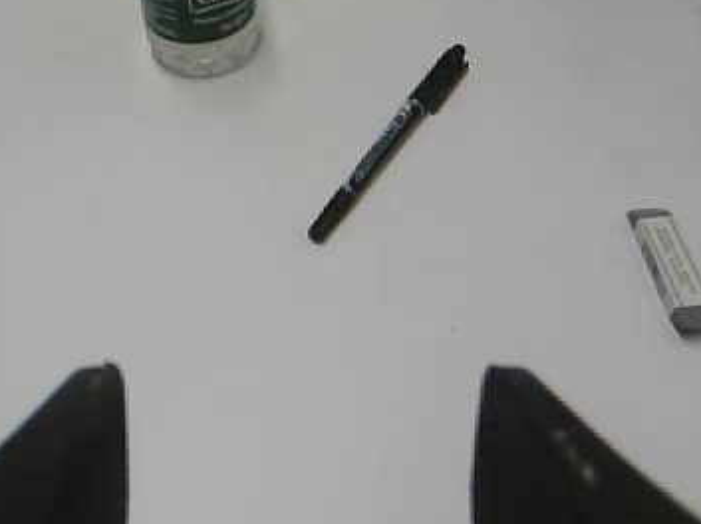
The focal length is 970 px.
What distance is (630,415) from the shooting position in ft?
1.30

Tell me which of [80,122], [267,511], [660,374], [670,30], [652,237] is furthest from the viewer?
[670,30]

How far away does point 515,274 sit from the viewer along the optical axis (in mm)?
432

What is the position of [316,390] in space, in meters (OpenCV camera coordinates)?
(-0.014, 0.051, 0.396)

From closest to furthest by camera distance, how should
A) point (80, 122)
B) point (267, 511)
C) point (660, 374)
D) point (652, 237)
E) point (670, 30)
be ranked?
point (267, 511)
point (660, 374)
point (652, 237)
point (80, 122)
point (670, 30)

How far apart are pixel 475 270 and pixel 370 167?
0.226 ft

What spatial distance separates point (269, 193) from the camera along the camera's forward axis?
0.45 m

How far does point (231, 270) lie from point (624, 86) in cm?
22.4

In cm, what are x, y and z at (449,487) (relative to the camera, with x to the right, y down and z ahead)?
(3.6, 8.3, 37.6)

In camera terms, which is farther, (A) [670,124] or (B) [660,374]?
(A) [670,124]

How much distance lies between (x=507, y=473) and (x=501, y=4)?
463 millimetres

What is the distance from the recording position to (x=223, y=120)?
0.48 m

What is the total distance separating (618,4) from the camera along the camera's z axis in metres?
0.54

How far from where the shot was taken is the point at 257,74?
1.637 ft

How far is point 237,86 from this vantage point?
1.621ft

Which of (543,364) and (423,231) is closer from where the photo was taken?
(543,364)

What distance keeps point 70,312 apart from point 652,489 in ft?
1.15

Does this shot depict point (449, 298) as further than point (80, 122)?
No

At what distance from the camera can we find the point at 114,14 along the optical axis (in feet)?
1.72

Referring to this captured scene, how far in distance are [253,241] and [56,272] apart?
8.8 centimetres

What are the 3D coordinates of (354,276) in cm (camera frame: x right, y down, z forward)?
(0.2, 0.6, 42.8)

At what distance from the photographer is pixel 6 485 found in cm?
8.8

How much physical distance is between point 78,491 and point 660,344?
0.35m
